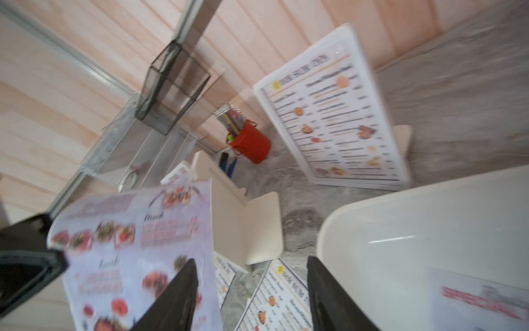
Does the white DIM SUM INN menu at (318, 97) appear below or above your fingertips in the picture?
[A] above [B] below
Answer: A
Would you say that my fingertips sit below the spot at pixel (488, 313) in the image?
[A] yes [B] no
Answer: B
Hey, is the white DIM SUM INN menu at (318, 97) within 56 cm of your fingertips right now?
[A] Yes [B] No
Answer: A
